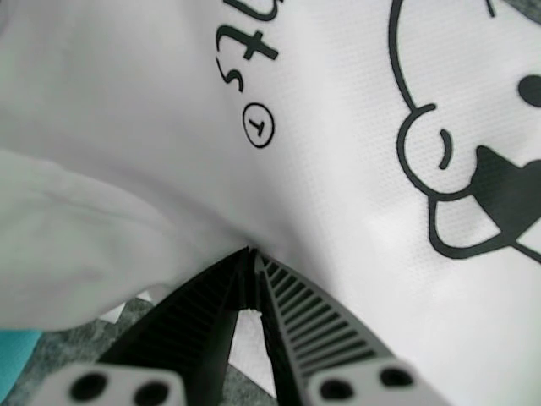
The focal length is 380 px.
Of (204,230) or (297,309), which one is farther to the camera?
(204,230)

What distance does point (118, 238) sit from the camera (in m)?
0.142

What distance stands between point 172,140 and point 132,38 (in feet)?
0.115

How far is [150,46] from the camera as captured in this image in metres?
0.128

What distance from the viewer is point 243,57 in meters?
0.111

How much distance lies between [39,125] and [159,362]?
0.303 feet

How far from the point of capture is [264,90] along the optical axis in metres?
0.111

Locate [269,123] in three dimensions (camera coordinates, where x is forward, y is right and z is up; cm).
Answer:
(11.4, 0.2, 2.2)

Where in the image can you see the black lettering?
[251, 47]

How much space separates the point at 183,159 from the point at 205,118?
1.7 centimetres

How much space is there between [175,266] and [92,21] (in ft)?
0.293

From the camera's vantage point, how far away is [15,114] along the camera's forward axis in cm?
13.0

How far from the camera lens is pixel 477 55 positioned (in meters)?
0.112

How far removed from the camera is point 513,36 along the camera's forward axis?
0.116 m

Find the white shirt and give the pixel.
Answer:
[338,127]

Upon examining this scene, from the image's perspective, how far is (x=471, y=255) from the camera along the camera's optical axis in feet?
0.417

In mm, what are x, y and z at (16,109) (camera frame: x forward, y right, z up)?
(130, -83, 30)
